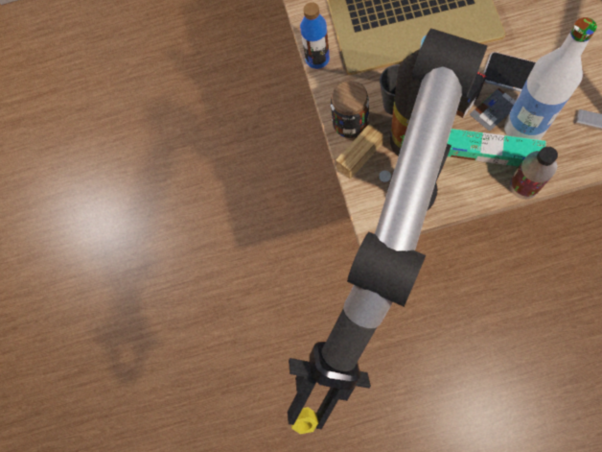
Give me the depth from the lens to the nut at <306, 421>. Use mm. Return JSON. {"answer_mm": 746}
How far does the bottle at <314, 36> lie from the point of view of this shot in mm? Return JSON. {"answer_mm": 1034}
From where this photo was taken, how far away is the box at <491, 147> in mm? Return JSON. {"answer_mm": 999}
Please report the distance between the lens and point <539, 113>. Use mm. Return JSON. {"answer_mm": 921}
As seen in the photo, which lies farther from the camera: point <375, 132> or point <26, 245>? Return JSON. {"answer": "point <26, 245>"}
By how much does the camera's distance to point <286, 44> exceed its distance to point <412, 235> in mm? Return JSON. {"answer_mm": 1484}
